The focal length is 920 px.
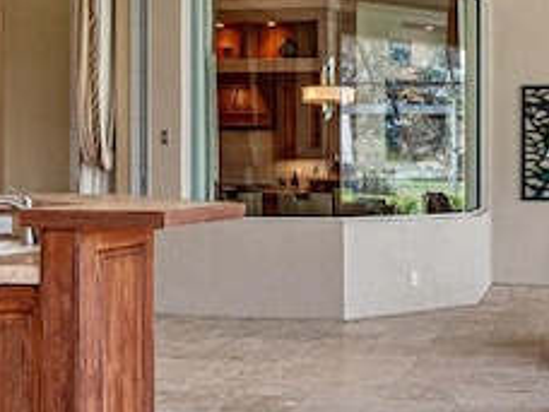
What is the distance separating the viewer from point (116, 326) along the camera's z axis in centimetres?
282

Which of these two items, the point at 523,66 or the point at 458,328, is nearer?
the point at 458,328

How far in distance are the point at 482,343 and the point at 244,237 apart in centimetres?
217

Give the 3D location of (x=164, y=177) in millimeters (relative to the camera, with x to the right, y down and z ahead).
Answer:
(-850, -233, 7570)

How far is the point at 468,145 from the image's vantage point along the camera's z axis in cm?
805

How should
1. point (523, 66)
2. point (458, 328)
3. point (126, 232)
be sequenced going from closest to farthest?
point (126, 232)
point (458, 328)
point (523, 66)

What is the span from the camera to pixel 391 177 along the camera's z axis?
740cm

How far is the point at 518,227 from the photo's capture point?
8.68m

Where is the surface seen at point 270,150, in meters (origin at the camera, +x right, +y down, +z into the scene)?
(-0.01, -0.44, 7.37)

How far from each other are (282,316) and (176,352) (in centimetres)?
132

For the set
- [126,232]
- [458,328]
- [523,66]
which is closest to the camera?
[126,232]

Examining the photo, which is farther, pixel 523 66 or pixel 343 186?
pixel 523 66

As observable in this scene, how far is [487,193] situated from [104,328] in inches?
247

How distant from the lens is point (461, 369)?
5.34 m

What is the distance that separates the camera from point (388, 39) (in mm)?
7399

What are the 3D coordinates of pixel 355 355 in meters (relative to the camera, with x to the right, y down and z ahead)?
(0.52, 0.95, 5.86)

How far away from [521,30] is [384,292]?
315cm

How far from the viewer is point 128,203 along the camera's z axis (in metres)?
3.12

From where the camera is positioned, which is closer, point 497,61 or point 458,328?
point 458,328

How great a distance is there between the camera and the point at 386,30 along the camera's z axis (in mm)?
7390

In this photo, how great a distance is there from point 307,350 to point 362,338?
0.52 metres

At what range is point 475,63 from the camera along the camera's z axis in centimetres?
812

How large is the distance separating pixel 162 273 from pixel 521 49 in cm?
398
